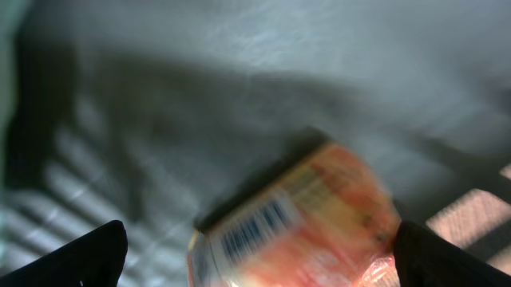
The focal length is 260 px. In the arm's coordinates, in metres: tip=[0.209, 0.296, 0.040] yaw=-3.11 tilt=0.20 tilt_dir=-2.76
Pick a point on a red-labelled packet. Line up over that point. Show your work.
Red-labelled packet: pixel (304, 237)
Going straight down, the gripper lands at: (254, 235)
Error right in the image ≈ 0.015 m
Error up in the image ≈ 0.007 m
Image right, in the arm's axes = (cos(yaw), sin(yaw)) = (cos(-3.11), sin(-3.11)) = (-1.000, -0.032)
Image up, in the arm's axes = (-sin(yaw), cos(yaw)) = (0.032, -1.000)
Move = error right × image right + error up × image up = 0.015 × (-1.000, -0.032) + 0.007 × (0.032, -1.000) = (-0.015, -0.007) m
New position = tip + move = (0.209, 0.296) + (-0.015, -0.007) = (0.194, 0.289) m
Distance to move = √((-0.015)² + (-0.007)²) = 0.017 m
Lined up before moving (within 0.02 m)? 0.017 < 0.02, so yes
